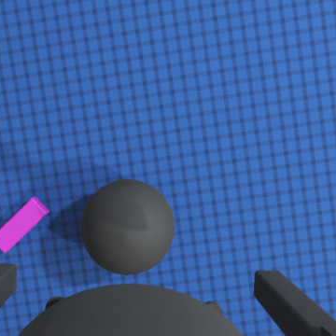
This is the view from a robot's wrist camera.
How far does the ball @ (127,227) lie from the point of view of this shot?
Roughly 0.177 m from the viewpoint.
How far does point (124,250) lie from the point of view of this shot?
Roughly 0.177 m from the viewpoint.
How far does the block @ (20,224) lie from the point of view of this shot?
Roughly 0.224 m from the viewpoint.
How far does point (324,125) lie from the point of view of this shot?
Roughly 0.257 m from the viewpoint.
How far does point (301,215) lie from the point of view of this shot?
Roughly 0.258 m from the viewpoint.
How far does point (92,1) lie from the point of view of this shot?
Roughly 0.231 m from the viewpoint.
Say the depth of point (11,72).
0.226 m or so.
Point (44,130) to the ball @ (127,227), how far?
About 0.116 m.
